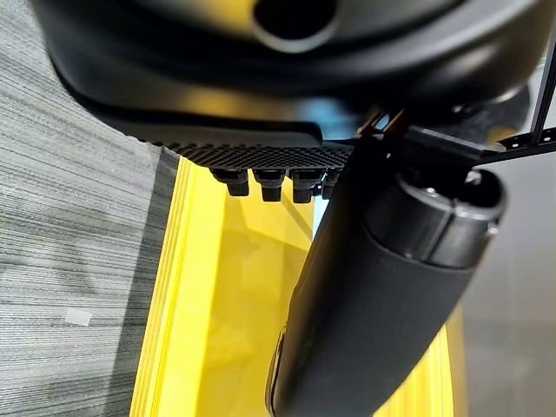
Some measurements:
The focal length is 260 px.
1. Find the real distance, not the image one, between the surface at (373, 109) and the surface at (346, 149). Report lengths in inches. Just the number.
1.0
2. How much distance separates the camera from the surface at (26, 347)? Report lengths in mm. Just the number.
409
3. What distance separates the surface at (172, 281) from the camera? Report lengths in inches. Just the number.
16.7
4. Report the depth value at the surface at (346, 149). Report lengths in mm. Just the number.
78
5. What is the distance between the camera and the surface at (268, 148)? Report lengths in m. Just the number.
0.079
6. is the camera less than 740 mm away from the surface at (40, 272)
yep
